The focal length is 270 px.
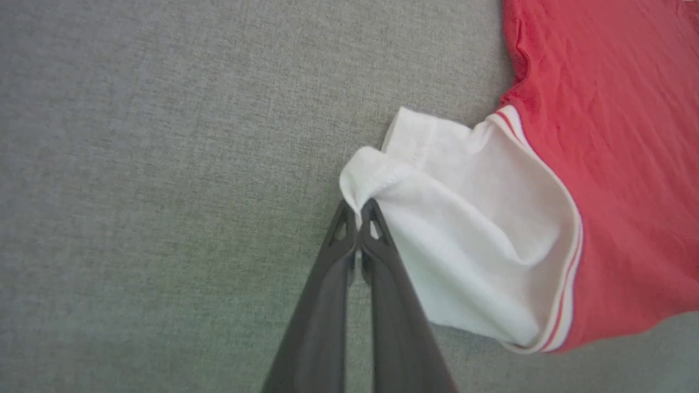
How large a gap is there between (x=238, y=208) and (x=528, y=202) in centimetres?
13.3

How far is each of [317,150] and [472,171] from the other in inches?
2.93

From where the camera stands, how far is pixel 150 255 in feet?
0.334

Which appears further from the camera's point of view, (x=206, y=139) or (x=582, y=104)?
(x=582, y=104)

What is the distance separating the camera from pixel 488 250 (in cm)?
11.6

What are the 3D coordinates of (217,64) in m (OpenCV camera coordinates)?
(-0.057, -0.053, 0.116)

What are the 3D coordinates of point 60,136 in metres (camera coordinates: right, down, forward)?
(-0.110, -0.019, 0.097)

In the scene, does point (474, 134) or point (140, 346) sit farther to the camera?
point (474, 134)

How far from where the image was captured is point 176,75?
0.363 ft

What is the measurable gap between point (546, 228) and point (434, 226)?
0.056 meters

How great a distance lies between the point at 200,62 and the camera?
114mm

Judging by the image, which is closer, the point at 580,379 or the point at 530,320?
the point at 530,320

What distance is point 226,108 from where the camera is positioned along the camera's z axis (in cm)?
11.4

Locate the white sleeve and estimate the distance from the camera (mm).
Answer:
[464,245], 116 mm

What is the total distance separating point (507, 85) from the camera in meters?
0.160

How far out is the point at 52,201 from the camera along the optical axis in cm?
9.4

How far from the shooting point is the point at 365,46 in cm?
13.7

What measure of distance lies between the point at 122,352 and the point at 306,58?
0.476 ft
